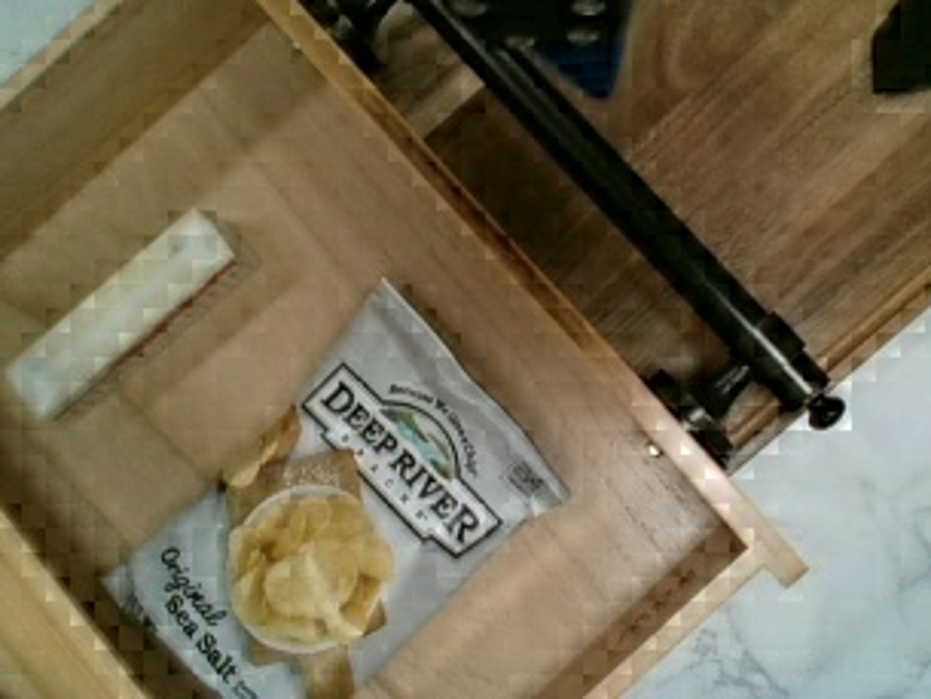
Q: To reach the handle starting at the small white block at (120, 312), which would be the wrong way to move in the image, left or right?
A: Left
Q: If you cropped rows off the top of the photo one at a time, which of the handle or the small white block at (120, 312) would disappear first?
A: The handle
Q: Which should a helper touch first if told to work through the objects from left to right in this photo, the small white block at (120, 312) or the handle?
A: The small white block
